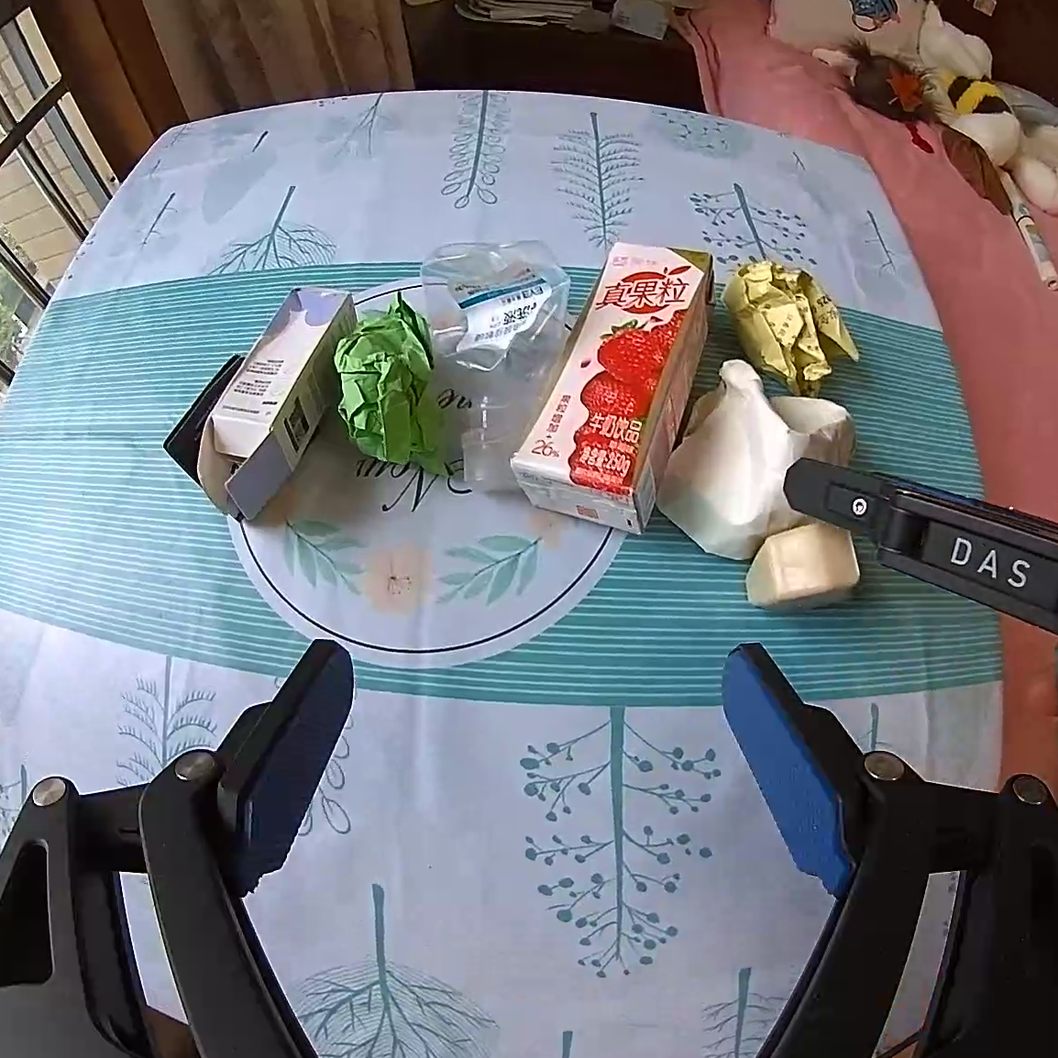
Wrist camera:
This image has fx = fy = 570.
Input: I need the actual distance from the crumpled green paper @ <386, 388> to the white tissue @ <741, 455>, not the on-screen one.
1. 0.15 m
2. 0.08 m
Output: 1
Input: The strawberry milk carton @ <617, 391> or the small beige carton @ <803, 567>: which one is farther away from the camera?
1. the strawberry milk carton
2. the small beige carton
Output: 1
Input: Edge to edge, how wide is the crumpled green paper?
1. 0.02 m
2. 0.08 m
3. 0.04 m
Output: 3
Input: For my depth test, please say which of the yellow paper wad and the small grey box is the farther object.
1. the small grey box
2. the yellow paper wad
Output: 2
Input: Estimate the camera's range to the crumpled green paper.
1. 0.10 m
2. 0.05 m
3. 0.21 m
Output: 3
